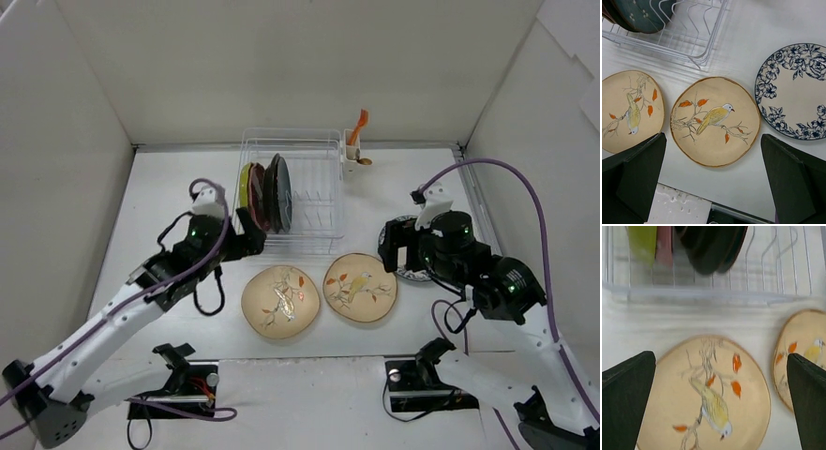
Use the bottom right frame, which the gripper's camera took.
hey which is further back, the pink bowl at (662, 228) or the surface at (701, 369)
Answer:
surface at (701, 369)
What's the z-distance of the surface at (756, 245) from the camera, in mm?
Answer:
443
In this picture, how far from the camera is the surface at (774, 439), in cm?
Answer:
41.6
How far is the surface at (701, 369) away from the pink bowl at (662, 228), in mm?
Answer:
209
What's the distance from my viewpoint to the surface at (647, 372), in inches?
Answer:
5.5
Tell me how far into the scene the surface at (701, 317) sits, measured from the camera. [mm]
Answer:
391
